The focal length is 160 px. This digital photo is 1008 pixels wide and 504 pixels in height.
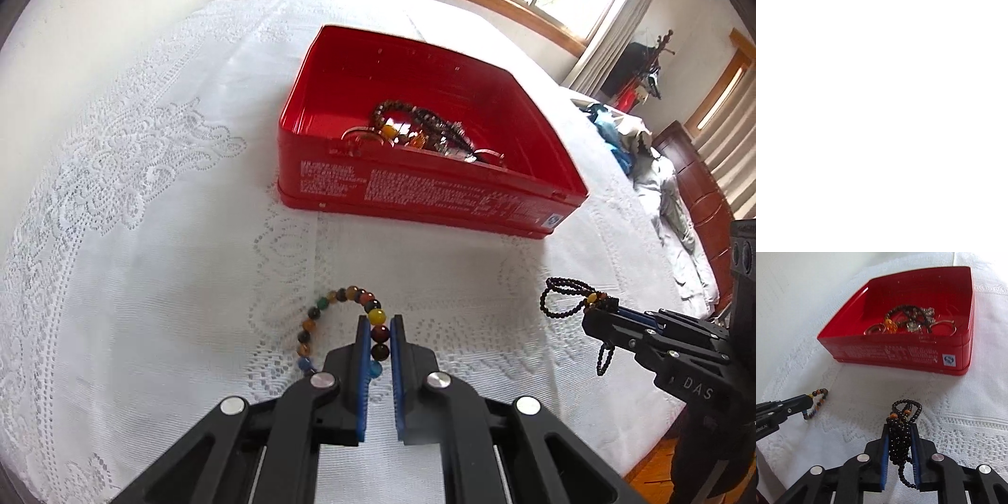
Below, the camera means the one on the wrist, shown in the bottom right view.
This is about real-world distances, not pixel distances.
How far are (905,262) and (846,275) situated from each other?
1.229 feet

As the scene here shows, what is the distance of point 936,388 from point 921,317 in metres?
0.15

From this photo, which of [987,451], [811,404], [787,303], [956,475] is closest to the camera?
[956,475]

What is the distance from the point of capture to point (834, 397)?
0.824 feet

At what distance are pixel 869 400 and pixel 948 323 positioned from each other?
180 millimetres

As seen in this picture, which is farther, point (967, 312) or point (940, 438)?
point (967, 312)

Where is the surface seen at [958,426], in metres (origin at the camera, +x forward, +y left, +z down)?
(0.145, -0.082, 0.052)

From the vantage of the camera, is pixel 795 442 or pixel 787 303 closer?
pixel 795 442

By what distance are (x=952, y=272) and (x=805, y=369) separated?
1.333 feet

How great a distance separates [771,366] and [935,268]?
0.63 metres

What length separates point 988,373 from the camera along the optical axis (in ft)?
0.53

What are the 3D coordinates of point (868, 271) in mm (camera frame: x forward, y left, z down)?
(694, 91, -582)

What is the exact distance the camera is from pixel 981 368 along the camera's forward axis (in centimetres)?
16.8

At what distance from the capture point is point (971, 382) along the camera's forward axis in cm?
16.5

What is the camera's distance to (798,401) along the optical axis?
7.20 inches

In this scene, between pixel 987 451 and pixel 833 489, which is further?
pixel 987 451

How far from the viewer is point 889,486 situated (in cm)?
14.0

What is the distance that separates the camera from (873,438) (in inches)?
7.13

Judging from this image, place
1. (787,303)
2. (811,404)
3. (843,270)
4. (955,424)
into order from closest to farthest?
(955,424)
(811,404)
(787,303)
(843,270)

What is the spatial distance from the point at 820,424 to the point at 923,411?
166 mm

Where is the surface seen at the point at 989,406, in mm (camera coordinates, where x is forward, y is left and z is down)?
(140, -119, 30)

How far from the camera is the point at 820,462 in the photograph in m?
0.19

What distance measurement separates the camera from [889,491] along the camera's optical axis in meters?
0.14
